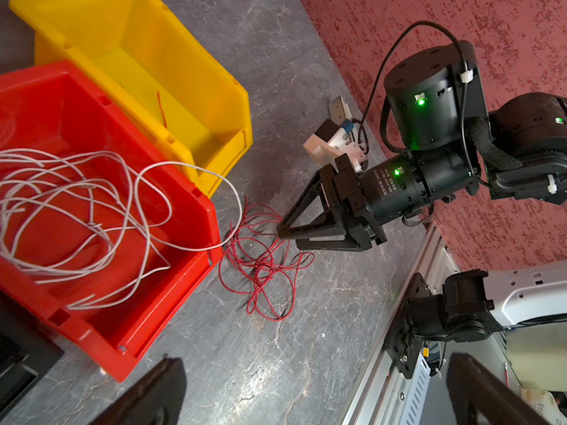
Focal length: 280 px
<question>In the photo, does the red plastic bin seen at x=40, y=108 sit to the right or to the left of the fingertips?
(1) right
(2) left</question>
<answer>(2) left</answer>
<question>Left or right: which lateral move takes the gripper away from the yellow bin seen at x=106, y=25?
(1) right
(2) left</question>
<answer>(1) right</answer>
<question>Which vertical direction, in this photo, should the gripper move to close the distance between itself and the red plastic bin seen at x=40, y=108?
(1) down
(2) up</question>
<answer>(2) up</answer>
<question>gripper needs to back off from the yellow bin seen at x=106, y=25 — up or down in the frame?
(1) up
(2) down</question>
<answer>(2) down</answer>
